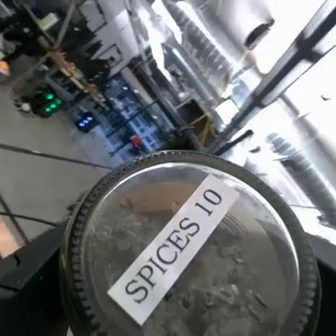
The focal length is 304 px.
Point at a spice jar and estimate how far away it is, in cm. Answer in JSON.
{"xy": [183, 244], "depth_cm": 7.0}
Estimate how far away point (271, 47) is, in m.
3.406
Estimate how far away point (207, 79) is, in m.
4.625
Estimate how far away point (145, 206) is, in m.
0.075
